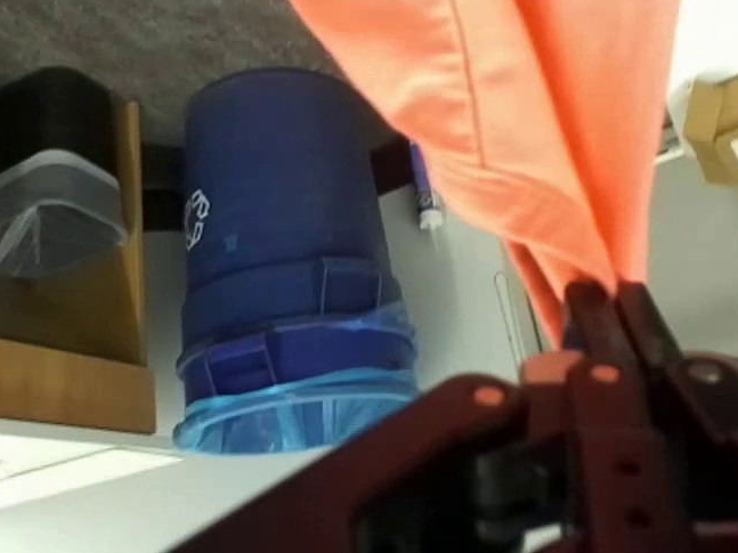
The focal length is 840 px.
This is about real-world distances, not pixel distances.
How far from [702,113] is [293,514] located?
5.375 ft

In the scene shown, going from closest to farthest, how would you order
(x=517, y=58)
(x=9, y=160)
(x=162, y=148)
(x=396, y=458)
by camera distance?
(x=396, y=458), (x=517, y=58), (x=9, y=160), (x=162, y=148)

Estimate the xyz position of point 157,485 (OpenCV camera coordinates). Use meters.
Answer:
(-0.489, 0.488, 2.046)

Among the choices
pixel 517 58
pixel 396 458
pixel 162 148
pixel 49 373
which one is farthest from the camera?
pixel 162 148

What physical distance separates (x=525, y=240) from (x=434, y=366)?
2003 mm

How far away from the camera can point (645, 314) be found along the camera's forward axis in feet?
0.482

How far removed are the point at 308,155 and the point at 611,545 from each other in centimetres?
201.6

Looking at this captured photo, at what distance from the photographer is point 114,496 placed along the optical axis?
6.770 ft

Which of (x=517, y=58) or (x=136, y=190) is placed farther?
(x=136, y=190)

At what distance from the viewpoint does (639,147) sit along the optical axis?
0.543 ft

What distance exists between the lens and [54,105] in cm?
200.4

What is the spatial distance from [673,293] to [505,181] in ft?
6.662

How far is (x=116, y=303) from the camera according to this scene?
2.055 m

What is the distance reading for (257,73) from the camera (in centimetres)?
212.9

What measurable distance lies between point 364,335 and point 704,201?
3.117 feet

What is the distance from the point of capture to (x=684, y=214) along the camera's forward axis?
2104 mm

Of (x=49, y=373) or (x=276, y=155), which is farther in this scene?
(x=276, y=155)

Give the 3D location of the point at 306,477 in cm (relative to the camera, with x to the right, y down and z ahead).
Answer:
(-0.7, 2.4, 10.5)

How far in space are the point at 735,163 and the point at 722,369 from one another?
1645 millimetres

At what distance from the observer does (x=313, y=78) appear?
215.1 cm

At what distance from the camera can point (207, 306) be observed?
2004mm

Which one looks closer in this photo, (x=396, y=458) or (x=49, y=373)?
(x=396, y=458)

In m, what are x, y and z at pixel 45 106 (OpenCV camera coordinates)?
(-0.746, -0.397, 1.998)
